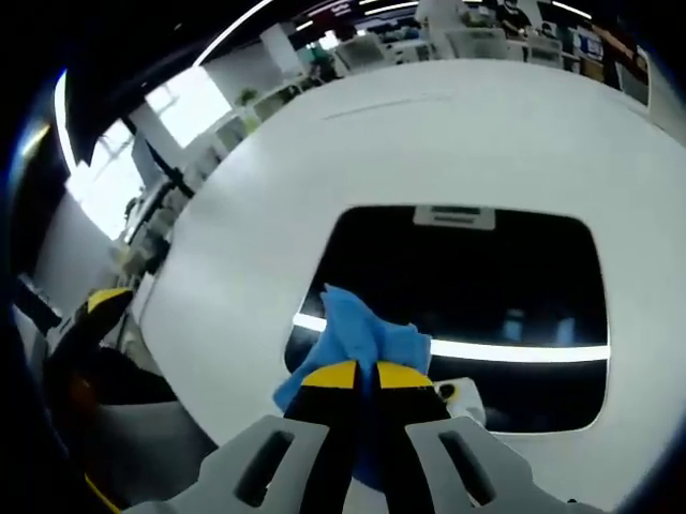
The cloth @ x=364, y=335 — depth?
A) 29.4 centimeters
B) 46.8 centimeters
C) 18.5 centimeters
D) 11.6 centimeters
D

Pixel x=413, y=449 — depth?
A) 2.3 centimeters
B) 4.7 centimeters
B

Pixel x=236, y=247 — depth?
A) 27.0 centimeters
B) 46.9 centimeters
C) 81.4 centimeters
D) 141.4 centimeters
A

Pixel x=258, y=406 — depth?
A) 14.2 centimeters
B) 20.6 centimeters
A

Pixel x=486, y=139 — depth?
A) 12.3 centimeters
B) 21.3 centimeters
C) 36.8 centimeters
B

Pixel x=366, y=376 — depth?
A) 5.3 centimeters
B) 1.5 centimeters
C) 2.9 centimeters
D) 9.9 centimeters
D

